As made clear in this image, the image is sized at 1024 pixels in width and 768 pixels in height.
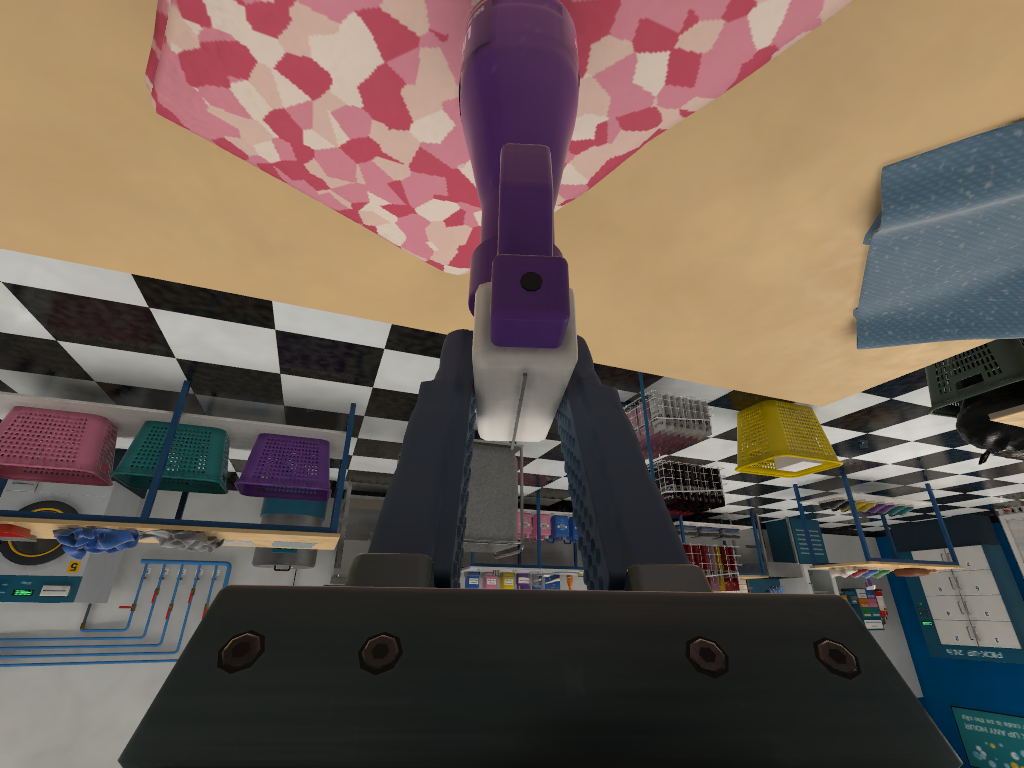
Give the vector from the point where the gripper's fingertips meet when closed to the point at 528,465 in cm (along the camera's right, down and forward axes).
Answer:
(14.9, 75.3, 420.5)

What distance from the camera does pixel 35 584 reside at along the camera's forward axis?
349.0 centimetres

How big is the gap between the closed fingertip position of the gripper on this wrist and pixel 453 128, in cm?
19.4

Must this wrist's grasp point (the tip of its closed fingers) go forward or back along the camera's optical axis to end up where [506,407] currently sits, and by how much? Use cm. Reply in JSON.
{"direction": "back", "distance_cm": 3.6}

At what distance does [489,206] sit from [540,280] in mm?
87

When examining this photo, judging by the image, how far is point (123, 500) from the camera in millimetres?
4117

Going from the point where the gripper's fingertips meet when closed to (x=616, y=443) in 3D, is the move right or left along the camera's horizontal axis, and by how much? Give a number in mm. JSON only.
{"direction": "right", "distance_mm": 22}

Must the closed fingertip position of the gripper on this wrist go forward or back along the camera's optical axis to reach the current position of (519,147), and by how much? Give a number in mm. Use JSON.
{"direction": "back", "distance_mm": 36}

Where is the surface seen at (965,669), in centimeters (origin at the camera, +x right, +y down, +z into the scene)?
(629.8, 396.5, 666.8)

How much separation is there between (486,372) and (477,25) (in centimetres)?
16.3

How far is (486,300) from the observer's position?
111 millimetres

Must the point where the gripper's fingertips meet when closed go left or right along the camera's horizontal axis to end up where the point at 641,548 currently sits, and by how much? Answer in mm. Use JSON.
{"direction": "right", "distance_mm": 21}

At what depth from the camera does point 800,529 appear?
6.854 m

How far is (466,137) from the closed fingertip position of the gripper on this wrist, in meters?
0.098

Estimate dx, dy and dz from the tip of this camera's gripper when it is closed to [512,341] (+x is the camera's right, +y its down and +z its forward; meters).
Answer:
(-0.001, 0.002, -0.066)

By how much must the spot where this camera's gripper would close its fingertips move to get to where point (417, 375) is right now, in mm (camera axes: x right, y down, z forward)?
(-529, -37, 2513)

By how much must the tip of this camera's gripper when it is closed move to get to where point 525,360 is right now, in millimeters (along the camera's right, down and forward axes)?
(2, 5, -62)

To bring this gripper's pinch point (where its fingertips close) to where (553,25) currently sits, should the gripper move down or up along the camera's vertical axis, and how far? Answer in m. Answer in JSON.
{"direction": "up", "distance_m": 0.131}

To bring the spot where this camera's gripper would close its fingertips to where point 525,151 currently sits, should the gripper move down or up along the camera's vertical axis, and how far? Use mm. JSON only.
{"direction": "up", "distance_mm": 53}

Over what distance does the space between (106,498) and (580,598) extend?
5061mm
